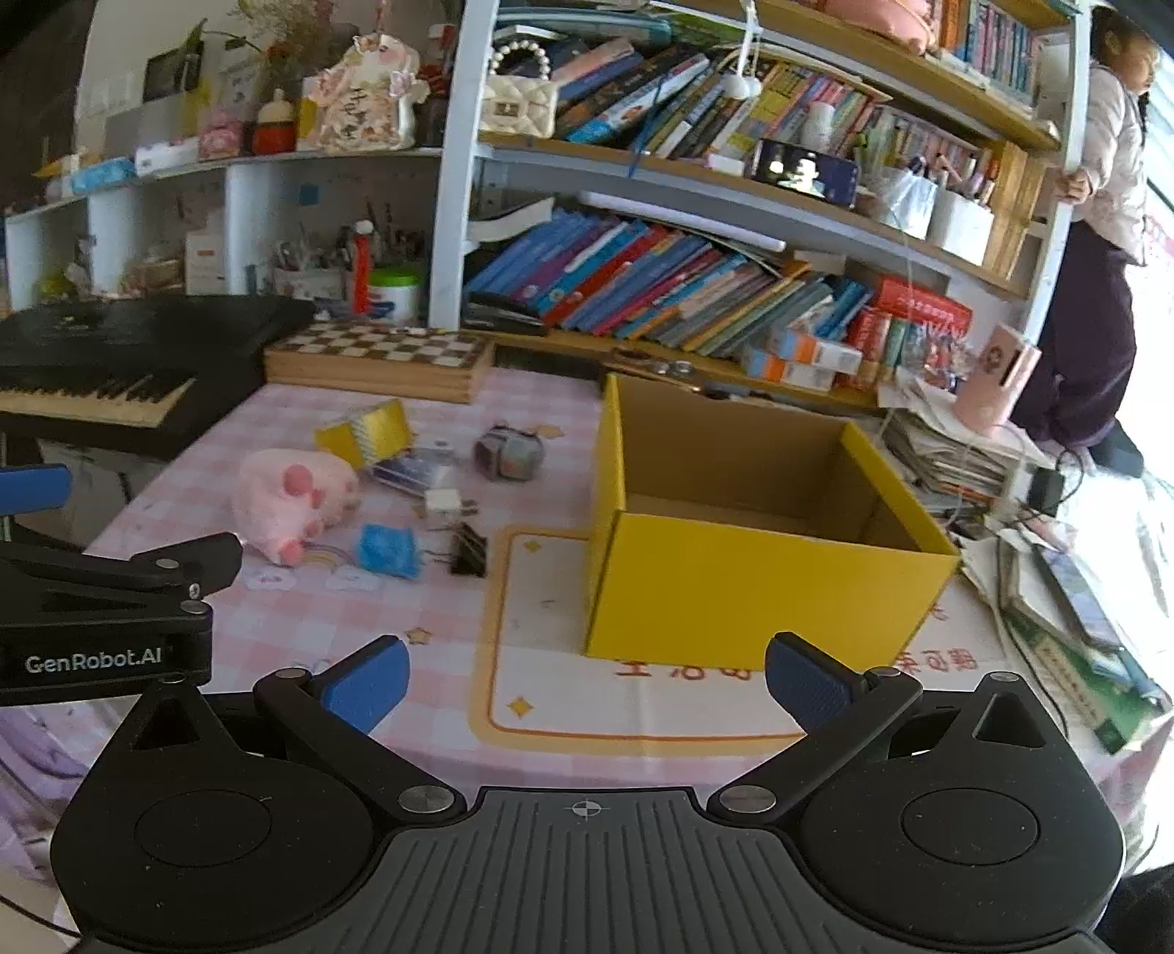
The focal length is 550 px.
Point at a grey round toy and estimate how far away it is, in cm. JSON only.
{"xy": [508, 453], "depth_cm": 49.3}
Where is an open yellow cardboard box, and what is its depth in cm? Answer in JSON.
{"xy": [742, 588], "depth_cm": 31.3}
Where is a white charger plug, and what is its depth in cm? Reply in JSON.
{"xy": [442, 503], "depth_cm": 42.4}
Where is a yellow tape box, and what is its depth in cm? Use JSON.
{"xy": [365, 434], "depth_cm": 43.5}
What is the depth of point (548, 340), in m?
0.77
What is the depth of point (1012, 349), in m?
0.57
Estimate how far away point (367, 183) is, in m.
0.85
